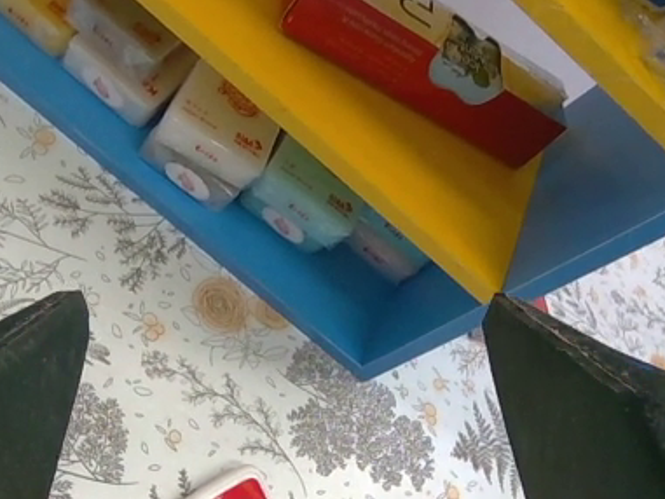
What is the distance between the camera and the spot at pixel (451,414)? 523 millimeters or so.
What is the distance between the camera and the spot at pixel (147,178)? 444 millimeters or so.
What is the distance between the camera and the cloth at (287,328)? 470 millimeters or so.
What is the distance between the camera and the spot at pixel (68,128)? 431 millimeters or so.
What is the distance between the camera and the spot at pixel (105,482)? 360 millimeters or so.
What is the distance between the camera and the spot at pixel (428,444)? 498 millimeters or so.
